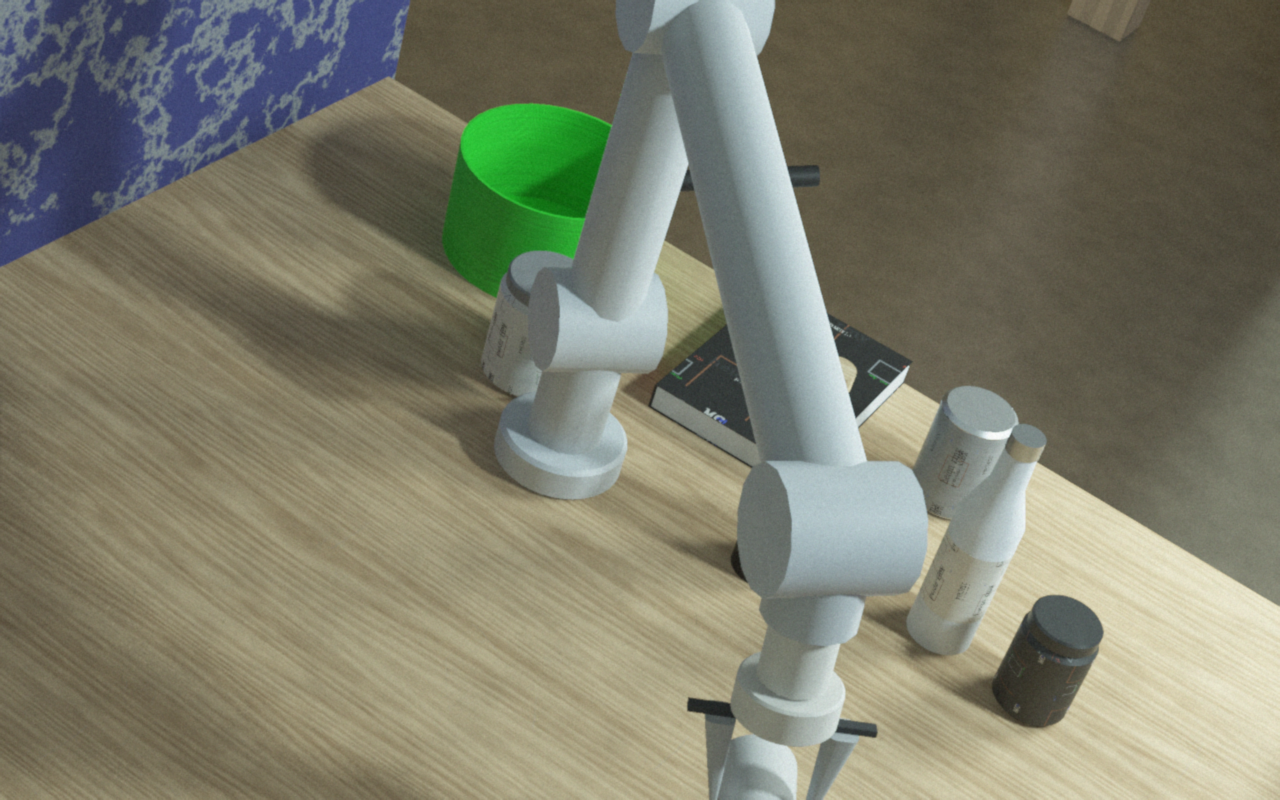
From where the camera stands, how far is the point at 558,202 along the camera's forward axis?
7.580ft

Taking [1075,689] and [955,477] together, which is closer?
[1075,689]

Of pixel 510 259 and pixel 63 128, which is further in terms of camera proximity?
pixel 510 259

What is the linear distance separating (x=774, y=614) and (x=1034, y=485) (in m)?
0.75

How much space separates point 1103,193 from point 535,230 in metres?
2.09

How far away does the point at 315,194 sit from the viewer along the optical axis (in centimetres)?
222.4

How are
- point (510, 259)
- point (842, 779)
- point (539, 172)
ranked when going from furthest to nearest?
point (539, 172) → point (510, 259) → point (842, 779)

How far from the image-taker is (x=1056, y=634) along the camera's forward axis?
182.2cm

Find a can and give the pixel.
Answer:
(961, 446)

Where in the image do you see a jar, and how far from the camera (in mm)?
[1048,660], 1827 mm

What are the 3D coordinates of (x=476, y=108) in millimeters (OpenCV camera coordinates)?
(-273, -487, 3662)

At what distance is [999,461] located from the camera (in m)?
1.82

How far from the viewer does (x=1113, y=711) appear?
1.92 meters

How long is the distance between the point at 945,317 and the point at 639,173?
1827 millimetres

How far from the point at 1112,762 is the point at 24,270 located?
107.0 cm

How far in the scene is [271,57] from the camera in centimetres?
221.2

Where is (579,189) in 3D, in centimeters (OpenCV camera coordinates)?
(-6.3, -22.0, 229.4)

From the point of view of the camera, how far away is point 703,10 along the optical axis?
164.7 cm

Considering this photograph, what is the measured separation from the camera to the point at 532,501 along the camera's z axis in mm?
1945
